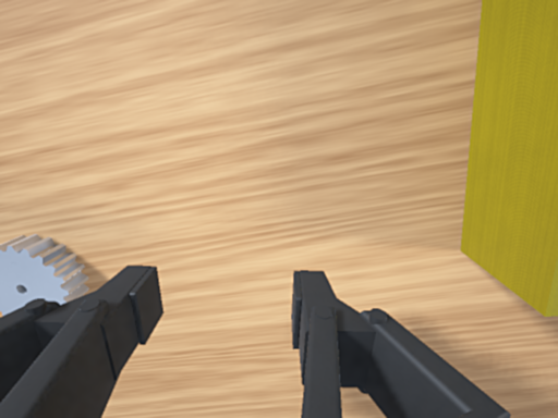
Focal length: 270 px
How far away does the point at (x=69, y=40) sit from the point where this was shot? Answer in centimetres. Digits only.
12.2
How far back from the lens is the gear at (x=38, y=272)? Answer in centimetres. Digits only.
14.4
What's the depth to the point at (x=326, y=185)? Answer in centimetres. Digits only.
13.7
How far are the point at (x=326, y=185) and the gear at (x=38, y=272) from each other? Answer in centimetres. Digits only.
15.9
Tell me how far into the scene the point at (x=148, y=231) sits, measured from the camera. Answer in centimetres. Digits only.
15.0
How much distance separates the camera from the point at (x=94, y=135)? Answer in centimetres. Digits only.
13.5
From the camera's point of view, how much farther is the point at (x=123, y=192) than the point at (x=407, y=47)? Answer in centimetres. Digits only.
2.7
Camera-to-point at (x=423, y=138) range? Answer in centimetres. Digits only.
12.8
